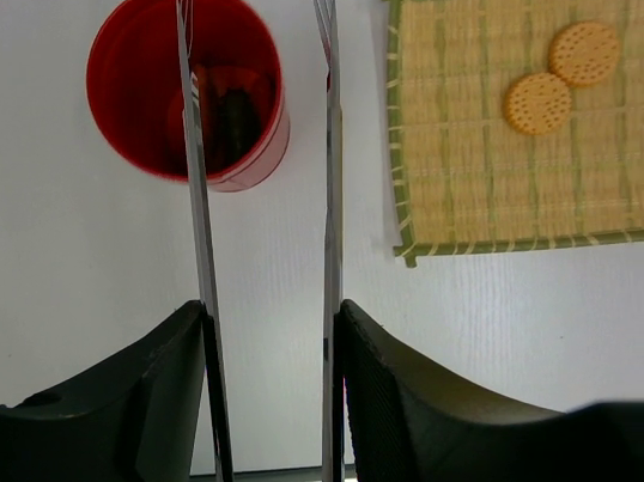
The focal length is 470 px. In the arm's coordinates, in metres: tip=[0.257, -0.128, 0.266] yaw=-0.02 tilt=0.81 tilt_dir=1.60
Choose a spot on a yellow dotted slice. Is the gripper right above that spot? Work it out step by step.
Yellow dotted slice: at (584, 55)
Going straight down, the gripper lands at: (289, 256)
Error right in the picture ≈ 0.226 m
Error up in the picture ≈ 0.154 m
Picture right, in the arm's axes = (cos(yaw), sin(yaw)) = (cos(-0.02), sin(-0.02)) = (1.000, -0.020)
Picture up, in the arm's axes = (-sin(yaw), cos(yaw)) = (0.020, 1.000)
Move = error right × picture right + error up × picture up = 0.226 × (1.000, -0.020) + 0.154 × (0.020, 1.000) = (0.229, 0.149) m
Target = tip + move = (0.257, -0.128) + (0.229, 0.149) = (0.486, 0.021) m
Distance to move = √(0.229² + 0.149²) = 0.273 m
Lined up (within 0.02 m)? 0.273 ≥ 0.02, so no
